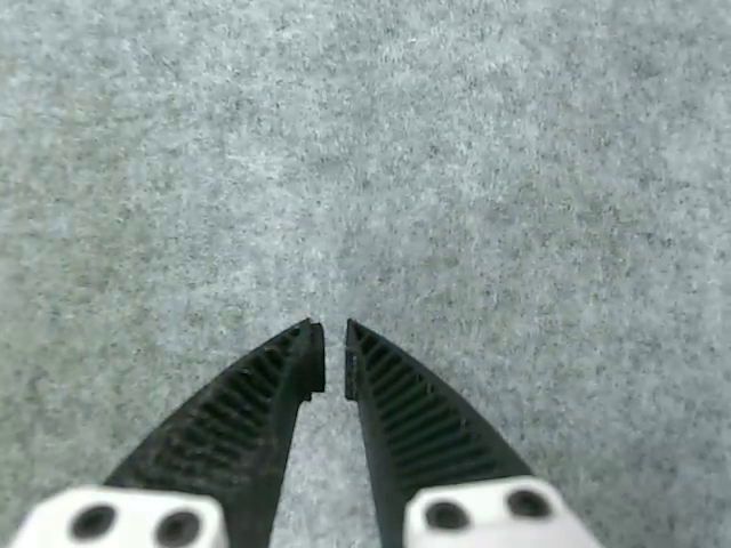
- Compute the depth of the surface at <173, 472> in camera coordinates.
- 83 millimetres
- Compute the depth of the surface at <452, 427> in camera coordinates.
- 96 millimetres
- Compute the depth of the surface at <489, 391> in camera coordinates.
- 158 millimetres
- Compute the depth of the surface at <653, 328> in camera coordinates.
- 163 millimetres
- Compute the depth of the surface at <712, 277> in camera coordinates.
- 164 millimetres
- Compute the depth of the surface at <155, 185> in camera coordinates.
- 154 millimetres
